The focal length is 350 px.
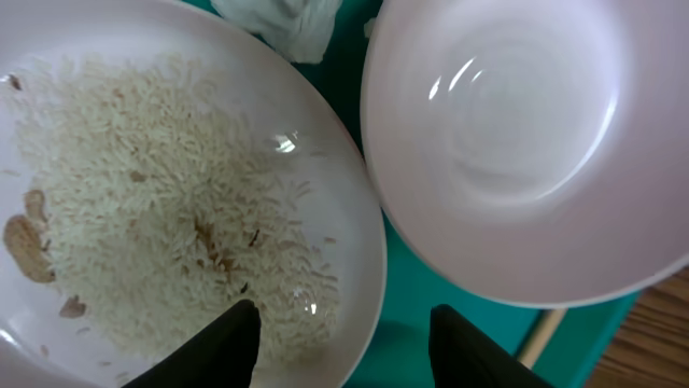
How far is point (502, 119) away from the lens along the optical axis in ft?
0.434

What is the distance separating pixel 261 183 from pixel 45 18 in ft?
0.286

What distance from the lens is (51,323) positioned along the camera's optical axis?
0.476ft

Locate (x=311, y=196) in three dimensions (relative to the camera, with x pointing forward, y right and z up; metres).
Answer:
(0.132, -0.013, -0.001)

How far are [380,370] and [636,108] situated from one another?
15.0cm

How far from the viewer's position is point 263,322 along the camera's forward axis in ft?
0.465

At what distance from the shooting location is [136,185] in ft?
0.417

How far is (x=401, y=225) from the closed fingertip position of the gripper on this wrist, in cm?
3.0

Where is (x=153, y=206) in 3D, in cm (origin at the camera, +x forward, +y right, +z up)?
(12.9, -7.1, -0.4)

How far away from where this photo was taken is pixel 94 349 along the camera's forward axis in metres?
0.149

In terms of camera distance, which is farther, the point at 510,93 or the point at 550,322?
the point at 550,322

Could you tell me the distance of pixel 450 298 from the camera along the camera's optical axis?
0.159m

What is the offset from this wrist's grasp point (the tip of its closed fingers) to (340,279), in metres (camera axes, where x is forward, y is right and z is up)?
(0.044, -0.001, 0.000)

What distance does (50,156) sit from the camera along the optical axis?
127 mm

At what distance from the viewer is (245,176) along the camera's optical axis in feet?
0.426

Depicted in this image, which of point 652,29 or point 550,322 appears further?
point 550,322

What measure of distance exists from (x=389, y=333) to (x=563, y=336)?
8.1 centimetres

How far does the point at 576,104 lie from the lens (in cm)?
12.8

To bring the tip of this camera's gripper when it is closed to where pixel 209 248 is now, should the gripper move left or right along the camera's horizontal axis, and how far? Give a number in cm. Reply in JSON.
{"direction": "left", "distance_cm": 5.1}

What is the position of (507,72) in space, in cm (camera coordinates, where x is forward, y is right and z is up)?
(12.7, 5.9, 4.5)

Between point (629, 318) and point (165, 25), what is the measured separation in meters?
0.238

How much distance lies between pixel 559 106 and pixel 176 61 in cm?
13.9

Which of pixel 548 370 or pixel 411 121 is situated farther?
pixel 548 370

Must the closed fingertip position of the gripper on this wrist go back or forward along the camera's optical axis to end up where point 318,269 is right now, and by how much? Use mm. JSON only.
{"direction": "forward", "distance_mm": 44}

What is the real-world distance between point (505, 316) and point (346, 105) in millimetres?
121
